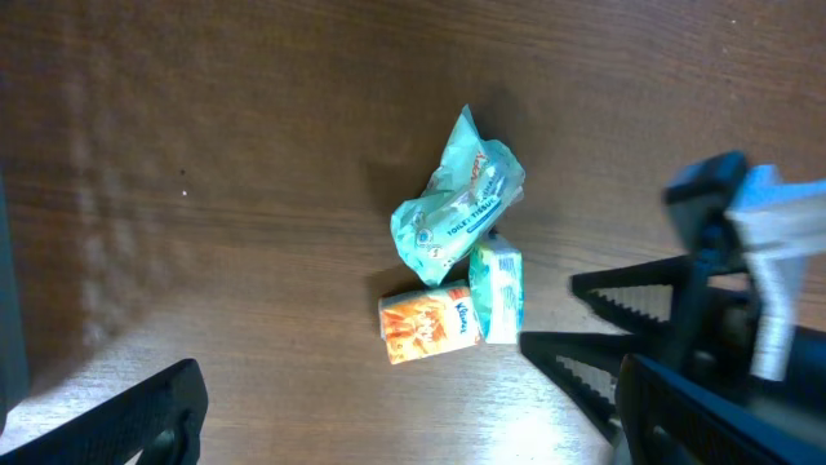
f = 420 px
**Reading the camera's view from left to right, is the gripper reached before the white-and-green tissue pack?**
yes

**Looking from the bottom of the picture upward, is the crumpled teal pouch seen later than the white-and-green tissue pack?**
yes

